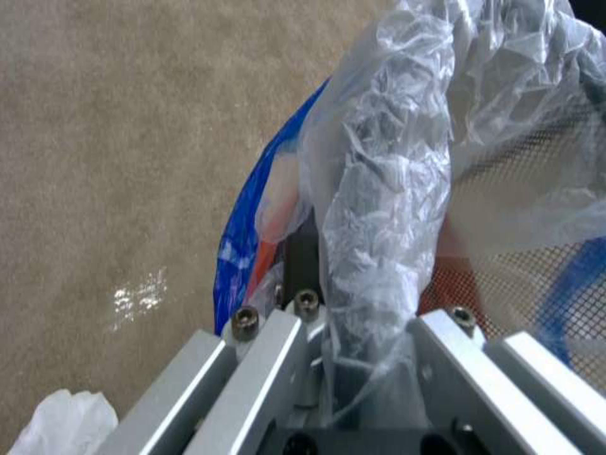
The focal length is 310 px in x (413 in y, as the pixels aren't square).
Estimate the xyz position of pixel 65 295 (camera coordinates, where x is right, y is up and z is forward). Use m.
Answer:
(-0.310, -0.067, 0.399)

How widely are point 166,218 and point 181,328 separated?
0.135 meters

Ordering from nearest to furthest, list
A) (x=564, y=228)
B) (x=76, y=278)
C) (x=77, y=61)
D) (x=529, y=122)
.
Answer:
(x=529, y=122)
(x=564, y=228)
(x=76, y=278)
(x=77, y=61)

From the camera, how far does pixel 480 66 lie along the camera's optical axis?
0.130m

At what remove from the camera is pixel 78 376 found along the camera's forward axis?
0.376 meters

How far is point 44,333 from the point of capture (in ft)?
1.233

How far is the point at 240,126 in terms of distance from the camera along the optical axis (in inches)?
24.28

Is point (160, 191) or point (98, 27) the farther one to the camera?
point (98, 27)

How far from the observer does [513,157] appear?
0.170 metres

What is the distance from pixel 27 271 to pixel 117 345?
13.0 cm

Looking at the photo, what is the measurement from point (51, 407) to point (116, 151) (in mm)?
286

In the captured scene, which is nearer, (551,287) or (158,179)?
(551,287)

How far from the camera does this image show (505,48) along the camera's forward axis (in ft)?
0.423

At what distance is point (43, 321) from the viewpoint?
0.380 metres

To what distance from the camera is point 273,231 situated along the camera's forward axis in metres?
0.132

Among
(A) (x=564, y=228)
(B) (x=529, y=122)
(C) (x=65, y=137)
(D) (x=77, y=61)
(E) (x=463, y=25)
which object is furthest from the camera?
(D) (x=77, y=61)

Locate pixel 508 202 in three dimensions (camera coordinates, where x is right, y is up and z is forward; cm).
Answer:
(12.3, 1.1, 18.8)

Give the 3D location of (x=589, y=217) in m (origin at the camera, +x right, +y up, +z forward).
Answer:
(0.161, 0.004, 0.176)

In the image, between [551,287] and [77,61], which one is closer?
[551,287]

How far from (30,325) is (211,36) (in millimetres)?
509

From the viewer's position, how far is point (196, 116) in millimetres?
578

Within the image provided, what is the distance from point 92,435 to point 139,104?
388 mm
